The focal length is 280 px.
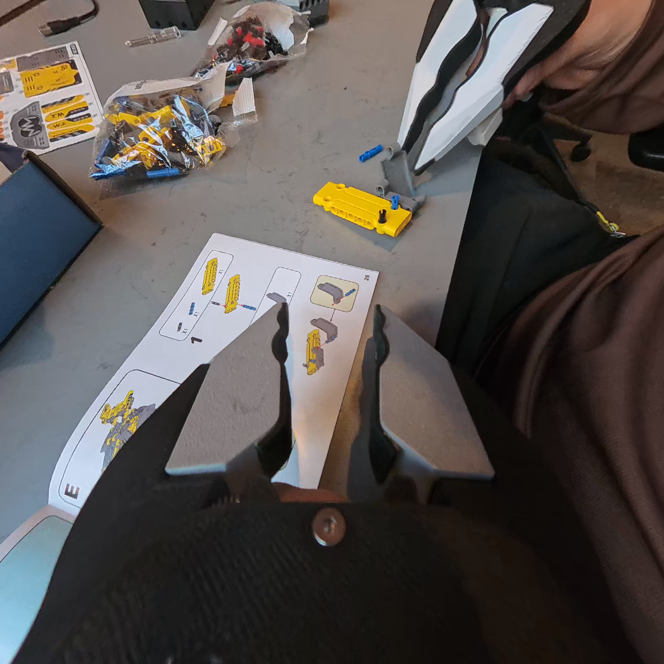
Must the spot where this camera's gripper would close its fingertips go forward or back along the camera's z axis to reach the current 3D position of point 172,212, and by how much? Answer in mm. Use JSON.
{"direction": "forward", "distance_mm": 66}

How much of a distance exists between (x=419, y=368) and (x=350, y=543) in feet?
0.181

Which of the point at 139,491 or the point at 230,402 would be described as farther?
the point at 230,402

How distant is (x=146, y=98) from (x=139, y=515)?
12.36 inches

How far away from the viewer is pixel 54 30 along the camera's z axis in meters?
0.326

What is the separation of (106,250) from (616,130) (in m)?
0.451

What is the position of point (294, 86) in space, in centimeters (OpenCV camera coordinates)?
(-3.9, -25.0, 28.4)

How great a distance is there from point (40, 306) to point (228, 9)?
426mm

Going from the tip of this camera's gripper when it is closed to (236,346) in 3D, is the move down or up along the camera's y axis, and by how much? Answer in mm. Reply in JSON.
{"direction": "down", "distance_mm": 20}

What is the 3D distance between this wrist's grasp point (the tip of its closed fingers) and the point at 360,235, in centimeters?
8.3

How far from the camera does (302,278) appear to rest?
192mm

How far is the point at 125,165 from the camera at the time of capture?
213 millimetres

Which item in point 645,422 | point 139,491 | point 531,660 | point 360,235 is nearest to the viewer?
point 531,660

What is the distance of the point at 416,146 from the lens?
22.7 centimetres

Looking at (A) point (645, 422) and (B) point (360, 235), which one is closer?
(A) point (645, 422)

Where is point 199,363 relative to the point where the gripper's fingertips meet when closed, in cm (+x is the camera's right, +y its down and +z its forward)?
(-7.8, 3.3, 1.2)

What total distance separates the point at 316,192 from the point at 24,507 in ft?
0.854

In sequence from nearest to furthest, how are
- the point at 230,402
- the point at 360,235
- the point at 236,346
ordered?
the point at 230,402, the point at 236,346, the point at 360,235

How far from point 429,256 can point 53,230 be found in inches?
9.97

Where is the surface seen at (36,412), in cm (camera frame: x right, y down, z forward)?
(-16.7, 4.6, 15.8)

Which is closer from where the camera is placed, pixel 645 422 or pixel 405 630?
pixel 405 630

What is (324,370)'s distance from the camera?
16.6cm

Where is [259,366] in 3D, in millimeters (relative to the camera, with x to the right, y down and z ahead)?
(-24, 11, 91)

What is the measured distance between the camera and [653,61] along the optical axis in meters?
0.204

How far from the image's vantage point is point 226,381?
86 millimetres

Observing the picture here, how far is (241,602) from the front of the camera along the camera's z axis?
4.1 cm

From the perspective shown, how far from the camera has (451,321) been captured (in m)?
0.266
